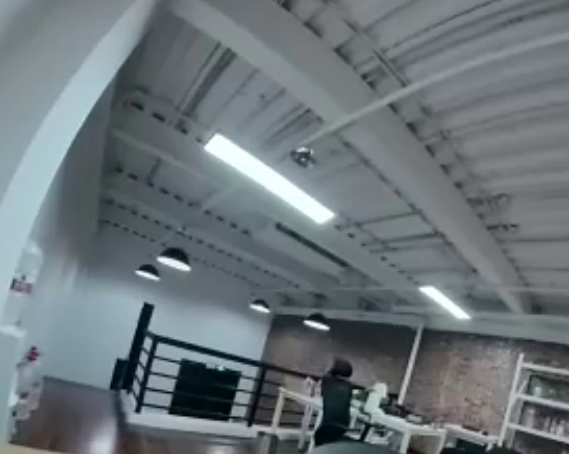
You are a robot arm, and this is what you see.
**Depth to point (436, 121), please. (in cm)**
218.0 cm

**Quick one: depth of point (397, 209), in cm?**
339.1 cm

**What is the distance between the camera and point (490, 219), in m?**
2.816 m

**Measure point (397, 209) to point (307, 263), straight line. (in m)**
1.913 m

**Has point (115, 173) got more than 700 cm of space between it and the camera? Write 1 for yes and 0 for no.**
0

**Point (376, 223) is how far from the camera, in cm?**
383.4 cm

